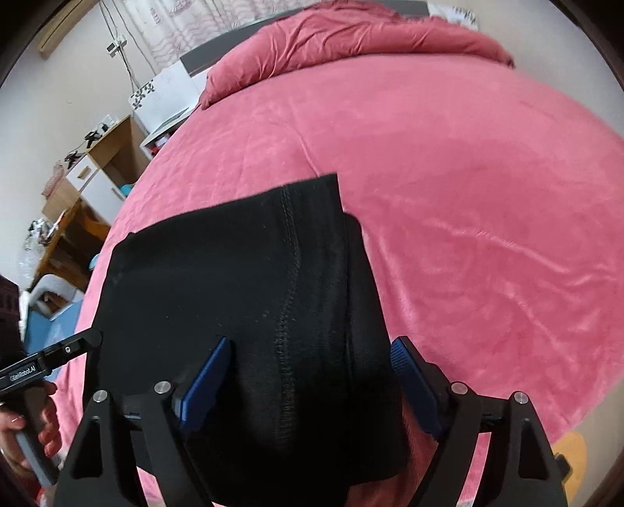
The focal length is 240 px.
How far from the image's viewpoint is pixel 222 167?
0.364 m

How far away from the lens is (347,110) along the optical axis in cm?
36.1

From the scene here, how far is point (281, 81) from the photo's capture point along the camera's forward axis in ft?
2.233

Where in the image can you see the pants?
[242,273]

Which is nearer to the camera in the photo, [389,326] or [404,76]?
[389,326]

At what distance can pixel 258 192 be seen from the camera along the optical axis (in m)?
0.286

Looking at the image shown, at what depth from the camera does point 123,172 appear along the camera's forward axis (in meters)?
1.677

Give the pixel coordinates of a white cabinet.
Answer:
(102, 192)

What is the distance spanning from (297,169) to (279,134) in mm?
143

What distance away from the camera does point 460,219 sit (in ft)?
0.620

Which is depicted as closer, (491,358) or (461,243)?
(491,358)

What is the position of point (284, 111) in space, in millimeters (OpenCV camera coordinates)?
(-58, -349, 441)

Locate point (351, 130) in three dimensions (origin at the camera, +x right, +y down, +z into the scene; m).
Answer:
(0.061, -0.211, 0.313)

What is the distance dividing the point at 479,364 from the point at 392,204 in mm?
163

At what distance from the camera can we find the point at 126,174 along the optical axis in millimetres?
1700

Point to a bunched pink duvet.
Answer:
(351, 39)

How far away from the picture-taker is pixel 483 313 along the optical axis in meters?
0.144

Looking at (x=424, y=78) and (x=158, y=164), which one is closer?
(x=424, y=78)

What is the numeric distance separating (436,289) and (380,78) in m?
0.595

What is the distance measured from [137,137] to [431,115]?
2.301 m
